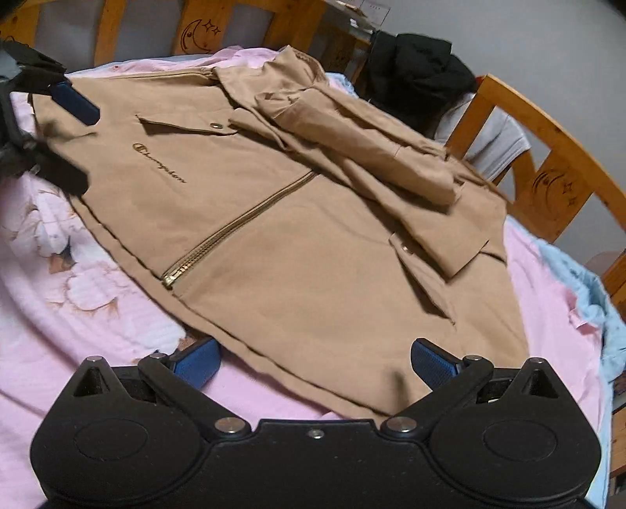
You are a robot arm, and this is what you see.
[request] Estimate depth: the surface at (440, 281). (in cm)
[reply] around 25.9 cm
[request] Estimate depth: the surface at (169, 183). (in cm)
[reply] around 20.7 cm
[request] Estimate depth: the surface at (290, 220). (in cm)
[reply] around 23.5 cm
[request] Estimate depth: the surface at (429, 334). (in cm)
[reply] around 20.6 cm
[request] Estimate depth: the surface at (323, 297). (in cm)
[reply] around 19.6 cm
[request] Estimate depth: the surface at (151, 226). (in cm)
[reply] around 17.4 cm
